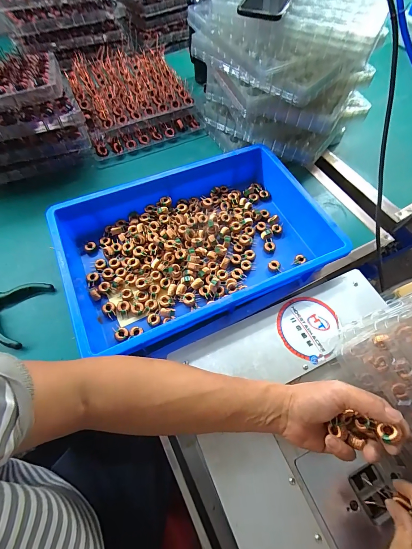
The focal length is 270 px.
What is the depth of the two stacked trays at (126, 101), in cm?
70.9
